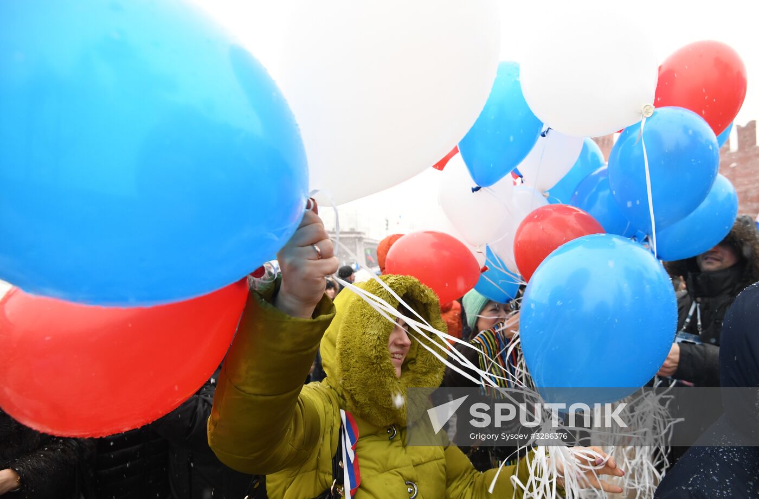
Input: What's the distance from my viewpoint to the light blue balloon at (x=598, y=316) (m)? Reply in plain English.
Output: Measured from the camera, the light blue balloon at (x=598, y=316) is 1.04 m away.
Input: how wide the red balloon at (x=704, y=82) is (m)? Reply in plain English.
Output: The physical width of the red balloon at (x=704, y=82) comes out to 0.24 m.
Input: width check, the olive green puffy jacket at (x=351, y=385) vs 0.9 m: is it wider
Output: no
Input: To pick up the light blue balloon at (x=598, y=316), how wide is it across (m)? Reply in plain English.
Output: For the light blue balloon at (x=598, y=316), the width is 0.31 m.
